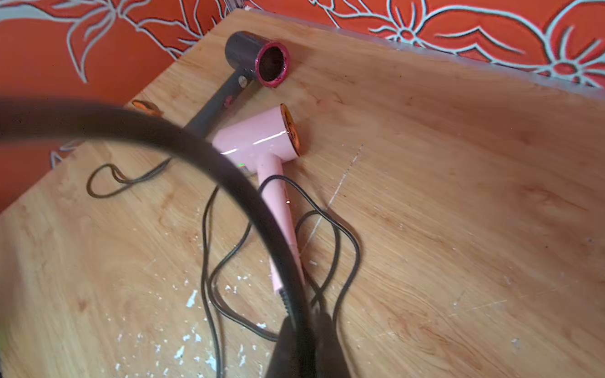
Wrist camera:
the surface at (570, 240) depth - 299 mm
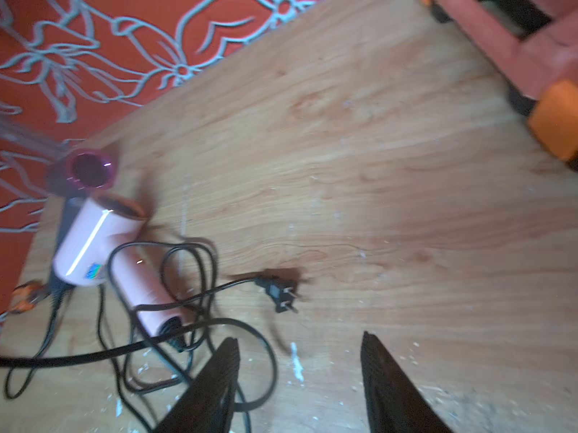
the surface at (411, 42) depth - 240 mm
